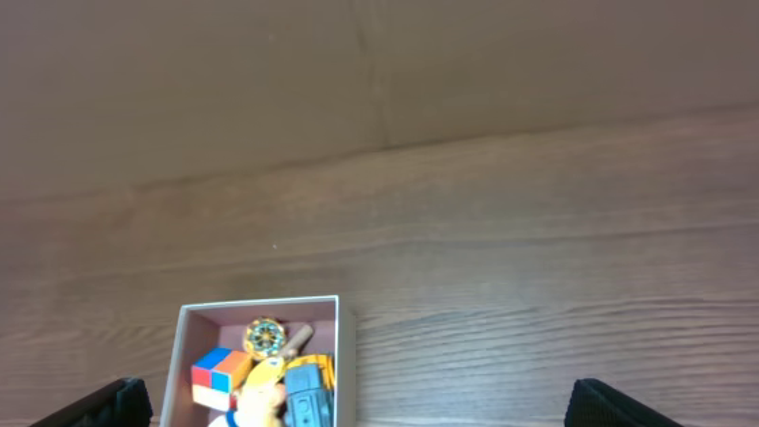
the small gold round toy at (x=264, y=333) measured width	2 inches.
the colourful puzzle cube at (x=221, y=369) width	2 inches.
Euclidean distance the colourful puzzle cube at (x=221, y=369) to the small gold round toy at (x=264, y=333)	3 inches.
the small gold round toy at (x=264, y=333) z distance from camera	21 inches.
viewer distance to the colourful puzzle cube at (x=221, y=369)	20 inches.
